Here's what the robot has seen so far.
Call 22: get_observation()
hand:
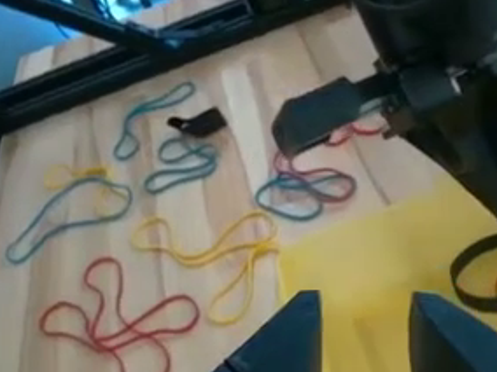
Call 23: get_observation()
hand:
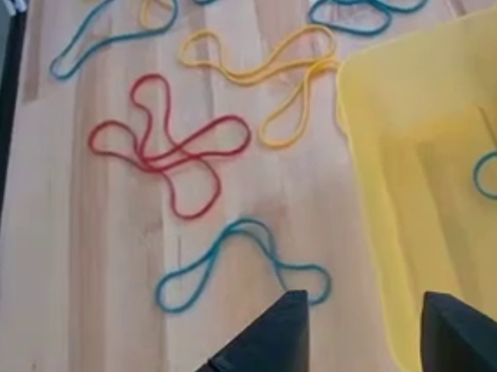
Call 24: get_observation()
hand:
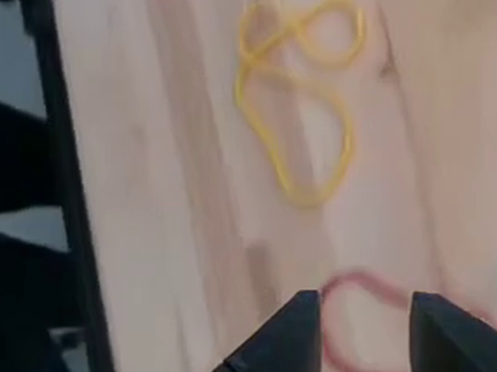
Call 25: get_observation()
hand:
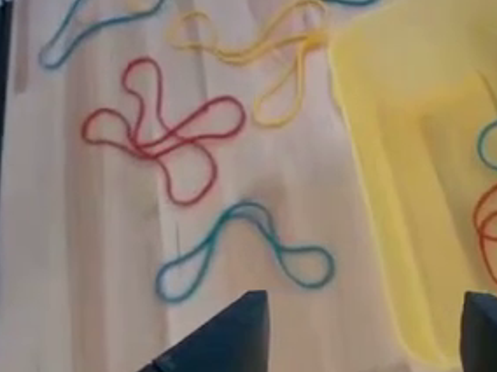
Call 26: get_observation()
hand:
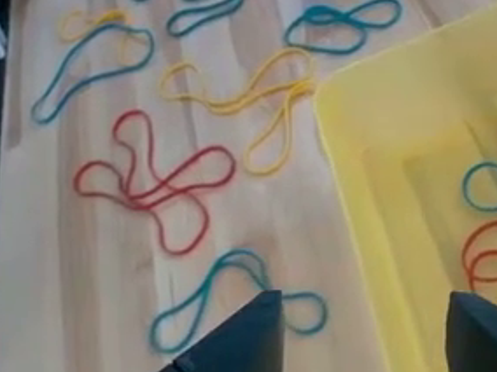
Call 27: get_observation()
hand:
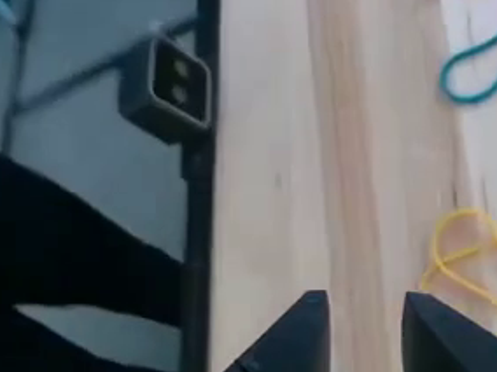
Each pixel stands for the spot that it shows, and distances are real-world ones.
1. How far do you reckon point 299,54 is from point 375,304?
15.2 cm.
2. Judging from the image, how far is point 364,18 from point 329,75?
3.6 cm.
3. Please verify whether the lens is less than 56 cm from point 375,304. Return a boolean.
True
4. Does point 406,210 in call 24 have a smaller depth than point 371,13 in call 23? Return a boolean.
True
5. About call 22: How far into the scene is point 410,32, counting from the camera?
25.2 cm.
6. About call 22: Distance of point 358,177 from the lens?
46.9 cm.
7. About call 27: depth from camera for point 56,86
214.9 cm.
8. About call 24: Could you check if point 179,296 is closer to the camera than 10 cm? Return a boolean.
False
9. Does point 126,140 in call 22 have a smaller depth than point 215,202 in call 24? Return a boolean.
False
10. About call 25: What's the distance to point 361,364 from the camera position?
28.3 cm.
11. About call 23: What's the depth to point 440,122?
34.3 cm.
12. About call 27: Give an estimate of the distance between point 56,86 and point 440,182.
207.8 cm.
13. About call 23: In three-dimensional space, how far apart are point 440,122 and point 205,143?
16.6 cm.
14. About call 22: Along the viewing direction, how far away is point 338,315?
38.2 cm.
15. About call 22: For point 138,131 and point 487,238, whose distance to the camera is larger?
Point 138,131.
